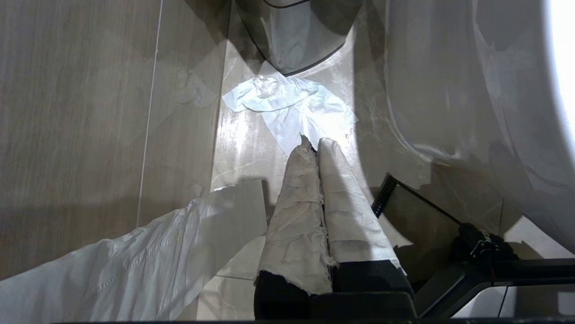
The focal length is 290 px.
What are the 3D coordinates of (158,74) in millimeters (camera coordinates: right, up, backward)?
(-150, 106, -342)

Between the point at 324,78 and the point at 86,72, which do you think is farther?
the point at 324,78

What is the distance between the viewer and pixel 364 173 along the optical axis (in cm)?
58.9

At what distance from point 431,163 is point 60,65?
0.60m

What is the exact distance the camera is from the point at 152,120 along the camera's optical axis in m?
0.34

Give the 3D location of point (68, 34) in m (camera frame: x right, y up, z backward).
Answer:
(-0.154, 0.092, -0.207)

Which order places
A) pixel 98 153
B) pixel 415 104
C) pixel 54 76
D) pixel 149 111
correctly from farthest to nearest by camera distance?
pixel 415 104
pixel 149 111
pixel 98 153
pixel 54 76

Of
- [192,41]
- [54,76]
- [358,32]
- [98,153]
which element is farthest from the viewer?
[358,32]

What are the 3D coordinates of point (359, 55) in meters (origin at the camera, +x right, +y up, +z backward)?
(0.144, 0.220, -0.593)

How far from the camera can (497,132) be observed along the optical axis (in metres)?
0.26

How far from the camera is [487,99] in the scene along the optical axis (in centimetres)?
26.7

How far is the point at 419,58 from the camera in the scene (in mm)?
452

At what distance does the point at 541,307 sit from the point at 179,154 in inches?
19.64

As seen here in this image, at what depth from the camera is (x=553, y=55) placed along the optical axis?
0.572ft

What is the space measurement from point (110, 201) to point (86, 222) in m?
0.04

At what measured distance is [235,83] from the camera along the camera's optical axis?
58.2 cm

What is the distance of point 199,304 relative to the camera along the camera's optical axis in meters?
0.60

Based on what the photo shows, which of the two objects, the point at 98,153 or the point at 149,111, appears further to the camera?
the point at 149,111

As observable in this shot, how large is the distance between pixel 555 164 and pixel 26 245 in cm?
35.9

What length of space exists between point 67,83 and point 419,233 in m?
0.59

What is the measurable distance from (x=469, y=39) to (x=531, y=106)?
0.398 feet

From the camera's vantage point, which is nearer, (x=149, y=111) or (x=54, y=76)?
(x=54, y=76)

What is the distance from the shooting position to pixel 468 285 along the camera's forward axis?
1.148 feet
